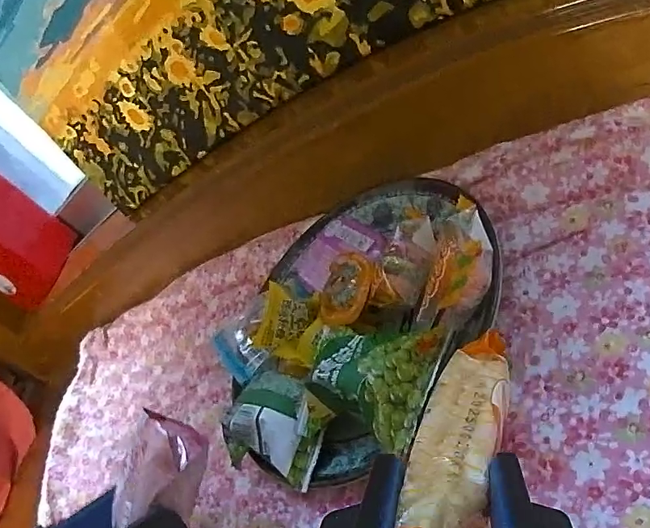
Q1. What's the camera's distance to point (228,211), in centimeters?
A1. 35.1 centimetres.

Q2. What's the camera's distance to point (232,295), in centimeters?
A2. 35.5 centimetres.

Q3. What's the camera's distance to point (232,173), in centimeters?
A3. 32.8 centimetres.

Q4. What's the camera's distance to point (351,446), in centimeters?
A4. 22.0 centimetres.

Q5. What's the camera's distance to point (136,93), in centimeters?
A5. 34.5 centimetres.

Q6. What's the camera's distance to point (250,314), in centimeters?
A6. 30.6 centimetres.

Q7. What distance is point (376,480) from the camera at, in centimeters?
A7. 10.0 centimetres.

